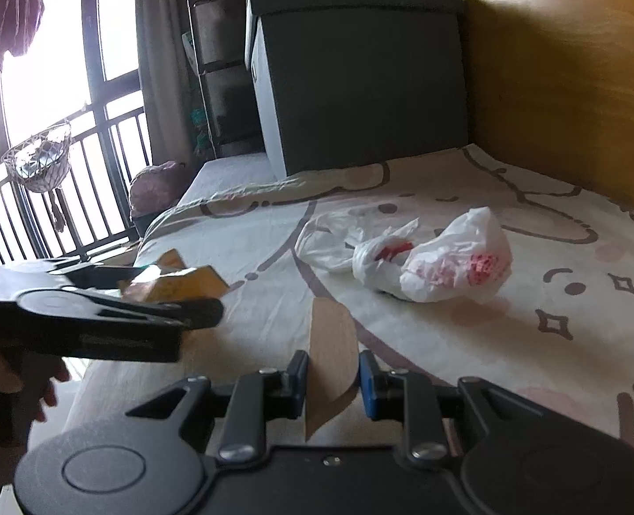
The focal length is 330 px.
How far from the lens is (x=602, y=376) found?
0.129 metres

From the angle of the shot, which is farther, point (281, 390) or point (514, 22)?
point (514, 22)

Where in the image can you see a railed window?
[43,183]

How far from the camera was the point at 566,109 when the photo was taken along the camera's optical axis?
0.328m

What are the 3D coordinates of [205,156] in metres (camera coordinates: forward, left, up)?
(1.568, 0.577, 0.523)

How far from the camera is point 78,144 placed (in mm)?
1578

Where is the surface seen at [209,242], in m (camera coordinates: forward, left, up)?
(0.393, 0.134, 0.019)

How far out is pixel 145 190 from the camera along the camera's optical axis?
4.172ft

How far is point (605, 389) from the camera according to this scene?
4.76 inches

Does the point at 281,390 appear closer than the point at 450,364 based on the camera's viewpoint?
Yes

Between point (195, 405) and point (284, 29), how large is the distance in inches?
20.44

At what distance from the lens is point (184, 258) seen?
1.203 ft

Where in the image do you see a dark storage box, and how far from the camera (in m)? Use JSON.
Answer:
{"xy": [356, 72], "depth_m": 0.466}

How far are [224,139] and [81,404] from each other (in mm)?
1166

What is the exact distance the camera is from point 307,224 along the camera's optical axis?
29.0cm

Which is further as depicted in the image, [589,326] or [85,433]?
[589,326]

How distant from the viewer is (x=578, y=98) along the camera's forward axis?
30.0 centimetres

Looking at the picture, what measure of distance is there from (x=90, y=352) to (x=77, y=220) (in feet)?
7.396

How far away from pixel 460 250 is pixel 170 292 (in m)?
0.183
